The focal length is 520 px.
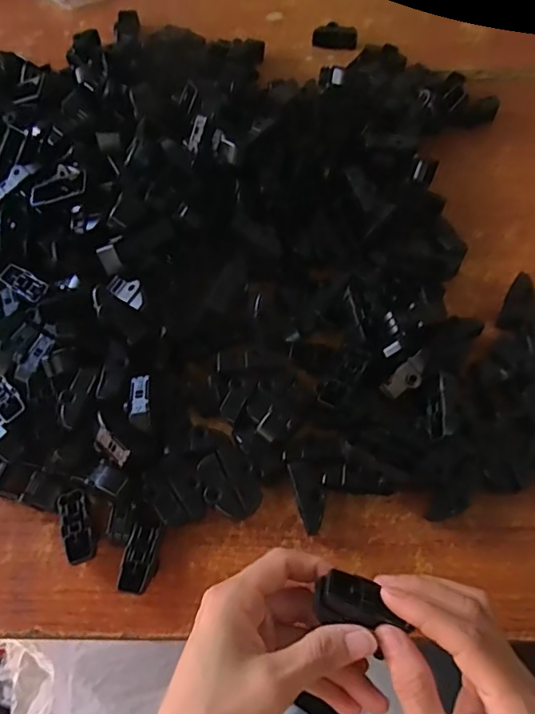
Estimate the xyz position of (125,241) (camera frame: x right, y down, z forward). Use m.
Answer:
(-0.107, -0.087, 0.393)

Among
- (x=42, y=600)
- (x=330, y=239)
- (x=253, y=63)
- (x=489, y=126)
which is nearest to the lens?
(x=42, y=600)

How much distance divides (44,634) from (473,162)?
50.8 cm

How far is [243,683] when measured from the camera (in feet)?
0.773

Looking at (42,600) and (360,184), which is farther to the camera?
(360,184)

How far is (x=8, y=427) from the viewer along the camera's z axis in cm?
35.0

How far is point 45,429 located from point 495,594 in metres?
0.305

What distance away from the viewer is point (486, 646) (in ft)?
0.782

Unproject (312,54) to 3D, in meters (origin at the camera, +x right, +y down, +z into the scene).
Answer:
(0.049, -0.329, 0.569)

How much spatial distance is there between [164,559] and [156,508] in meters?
0.034

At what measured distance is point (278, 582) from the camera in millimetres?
271

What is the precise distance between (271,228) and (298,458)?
0.593 ft

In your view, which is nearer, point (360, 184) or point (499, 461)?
point (499, 461)

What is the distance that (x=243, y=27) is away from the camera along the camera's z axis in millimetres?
596

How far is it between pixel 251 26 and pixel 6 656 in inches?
36.05

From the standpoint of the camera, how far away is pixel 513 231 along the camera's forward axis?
44.6 centimetres

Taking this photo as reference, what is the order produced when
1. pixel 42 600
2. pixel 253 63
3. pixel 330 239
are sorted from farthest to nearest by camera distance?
pixel 253 63 > pixel 330 239 > pixel 42 600

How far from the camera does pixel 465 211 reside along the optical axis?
45.7cm

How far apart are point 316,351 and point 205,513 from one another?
0.452 ft

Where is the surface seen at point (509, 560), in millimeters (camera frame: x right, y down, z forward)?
(152, 128, 329)

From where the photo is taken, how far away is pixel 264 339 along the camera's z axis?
15.25 inches

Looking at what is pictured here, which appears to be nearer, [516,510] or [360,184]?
[516,510]

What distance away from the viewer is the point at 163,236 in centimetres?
40.1
